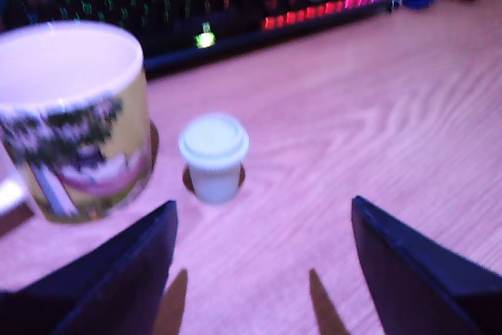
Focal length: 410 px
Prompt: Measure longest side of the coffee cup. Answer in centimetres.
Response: 10.9 cm

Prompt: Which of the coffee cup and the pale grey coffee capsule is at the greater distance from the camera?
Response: the pale grey coffee capsule

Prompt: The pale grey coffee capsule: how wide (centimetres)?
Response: 3.5 cm

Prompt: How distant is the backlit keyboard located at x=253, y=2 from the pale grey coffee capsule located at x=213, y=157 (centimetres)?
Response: 20.8 cm

